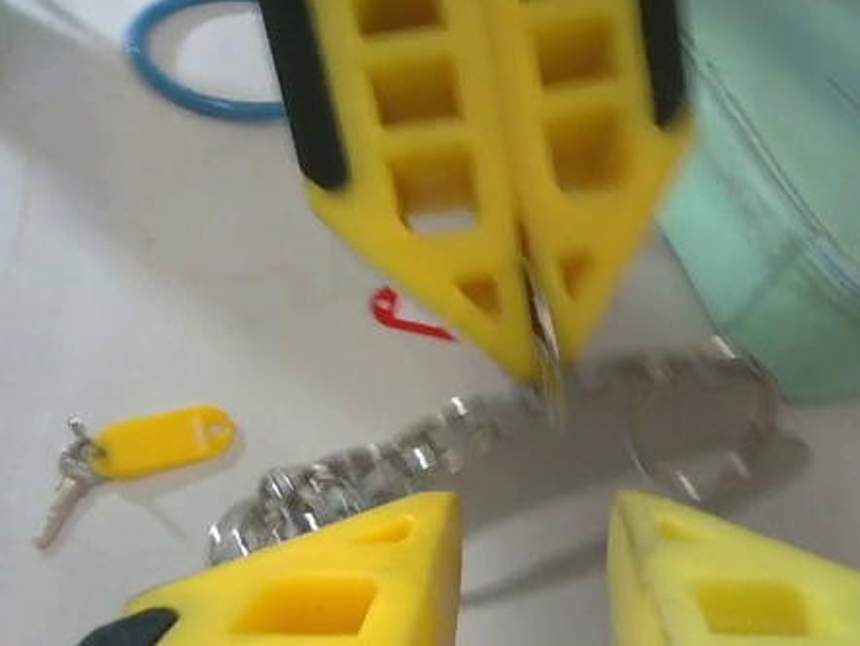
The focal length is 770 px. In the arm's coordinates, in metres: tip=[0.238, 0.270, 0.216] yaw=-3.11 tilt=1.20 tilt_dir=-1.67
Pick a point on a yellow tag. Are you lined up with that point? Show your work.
Yellow tag: pixel (143, 446)
Spot straight below the gripper: below the image
Error right in the image ~ -0.082 m
Error up in the image ~ 0.092 m
Image right, in the arm's axes = (cos(yaw), sin(yaw)) = (cos(-3.11), sin(-3.11)) = (-1.000, -0.032)
Image up, in the arm's axes = (-sin(yaw), cos(yaw)) = (0.032, -1.000)
Move = error right * image right + error up * image up = -0.082 * (-1.000, -0.032) + 0.092 * (0.032, -1.000) = (0.085, -0.089) m
New position = tip + move = (0.238, 0.270) + (0.085, -0.089) = (0.323, 0.181) m
Distance to move = sqrt(0.085**2 + (-0.089)**2) = 0.123 m
Lined up (within 0.02 m)? 0.123 >= 0.02, so no
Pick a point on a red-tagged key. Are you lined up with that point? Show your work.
Red-tagged key: pixel (384, 304)
Spot straight below the gripper: below the image
Error right in the image ~ -0.003 m
Error up in the image ~ 0.176 m
Image right, in the arm's axes = (cos(yaw), sin(yaw)) = (cos(-3.11), sin(-3.11)) = (-1.000, -0.032)
Image up, in the arm's axes = (-sin(yaw), cos(yaw)) = (0.032, -1.000)
Move = error right * image right + error up * image up = -0.003 * (-1.000, -0.032) + 0.176 * (0.032, -1.000) = (0.009, -0.176) m
New position = tip + move = (0.238, 0.270) + (0.009, -0.176) = (0.247, 0.094) m
Distance to move = sqrt(0.009**2 + (-0.176)**2) = 0.176 m
Lined up (within 0.02 m)? 0.176 >= 0.02, so no
